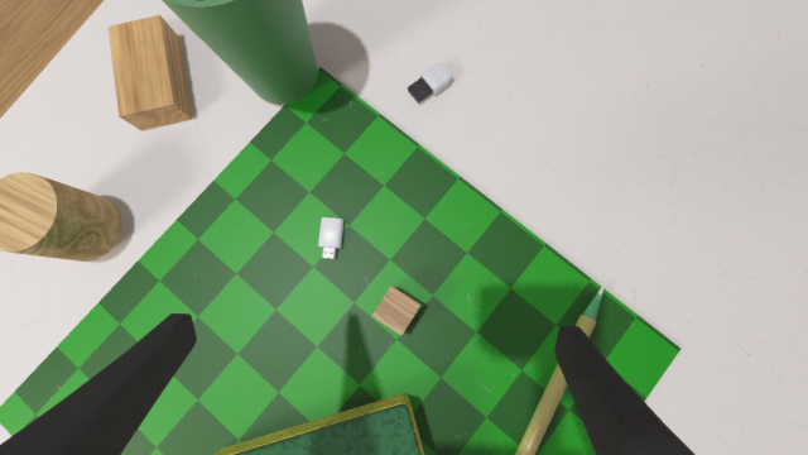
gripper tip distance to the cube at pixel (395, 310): 10.9 centimeters
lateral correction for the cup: Left
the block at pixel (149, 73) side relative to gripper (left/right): Left
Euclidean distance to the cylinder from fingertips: 20.0 centimeters
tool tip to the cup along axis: 12.2 centimeters
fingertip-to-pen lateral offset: Right: 9.1 centimeters
